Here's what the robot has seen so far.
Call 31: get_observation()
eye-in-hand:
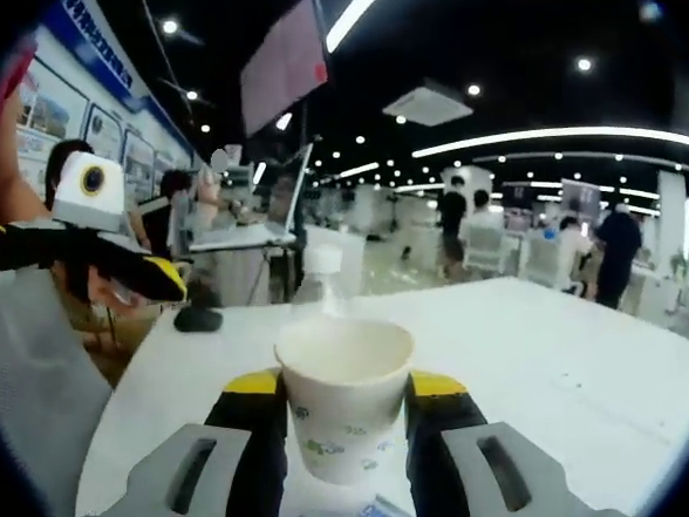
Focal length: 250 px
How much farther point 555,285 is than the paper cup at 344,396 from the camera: 156 cm.
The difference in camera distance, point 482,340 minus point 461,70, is -168 cm.
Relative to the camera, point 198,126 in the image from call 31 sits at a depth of 350 cm.
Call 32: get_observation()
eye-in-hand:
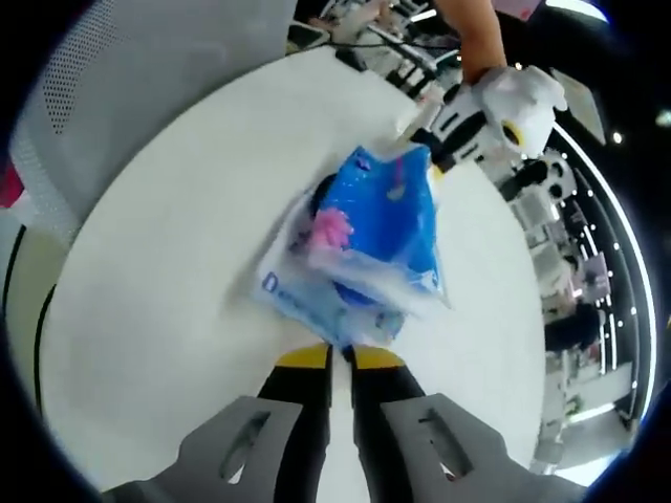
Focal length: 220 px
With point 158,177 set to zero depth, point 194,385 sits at -3 cm.
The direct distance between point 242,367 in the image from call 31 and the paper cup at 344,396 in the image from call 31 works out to 28 cm.
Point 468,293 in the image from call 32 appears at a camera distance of 27 cm.
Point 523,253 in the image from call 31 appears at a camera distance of 267 cm.
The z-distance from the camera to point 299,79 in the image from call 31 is 51 cm.
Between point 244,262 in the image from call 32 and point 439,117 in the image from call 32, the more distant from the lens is point 439,117 in the image from call 32.
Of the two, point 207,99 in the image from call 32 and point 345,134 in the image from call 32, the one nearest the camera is point 207,99 in the image from call 32.
